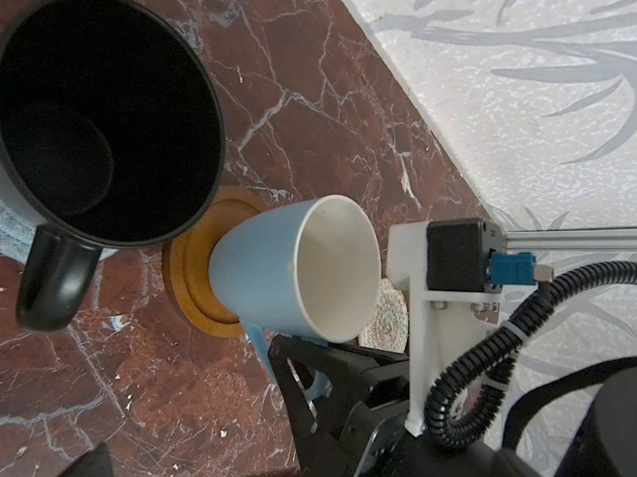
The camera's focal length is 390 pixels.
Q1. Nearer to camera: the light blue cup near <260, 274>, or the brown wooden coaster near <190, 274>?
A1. the light blue cup

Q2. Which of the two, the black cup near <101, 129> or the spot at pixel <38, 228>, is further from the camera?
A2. the black cup near <101, 129>

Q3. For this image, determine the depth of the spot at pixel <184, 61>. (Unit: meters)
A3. 0.174 m

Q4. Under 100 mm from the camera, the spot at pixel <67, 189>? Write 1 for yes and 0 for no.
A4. 0

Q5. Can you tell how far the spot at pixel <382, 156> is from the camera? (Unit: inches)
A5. 19.4 in

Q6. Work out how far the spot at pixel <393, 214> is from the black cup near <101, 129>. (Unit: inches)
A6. 14.2 in

